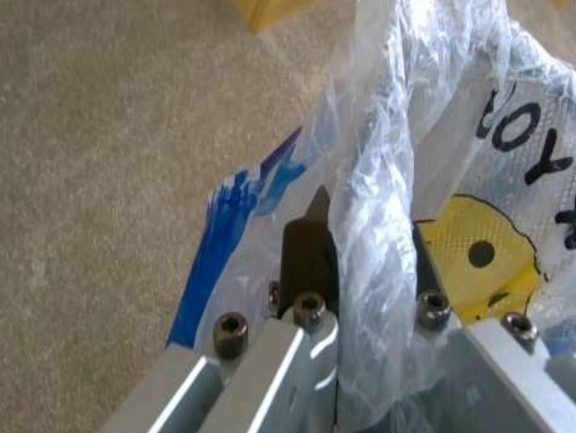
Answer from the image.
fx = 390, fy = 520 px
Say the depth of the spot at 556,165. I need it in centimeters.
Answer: about 19.5 cm
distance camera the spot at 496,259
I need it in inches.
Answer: about 9.0 in
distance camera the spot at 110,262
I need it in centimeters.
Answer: about 44.0 cm
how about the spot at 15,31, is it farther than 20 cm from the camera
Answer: yes
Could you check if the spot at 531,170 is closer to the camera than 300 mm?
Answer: yes
